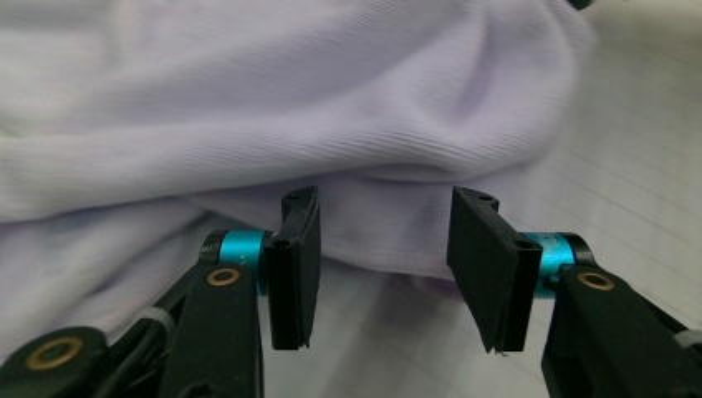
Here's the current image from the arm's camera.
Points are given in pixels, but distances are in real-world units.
Pixel <598, 347> and pixel <679, 95> sit about 26.0 centimetres from each other.
Of pixel <487, 93> and pixel <113, 155>, the more distant from the viewpoint is pixel <487, 93>.
In camera coordinates, pixel <484, 286> has a depth of 8.1 centimetres.
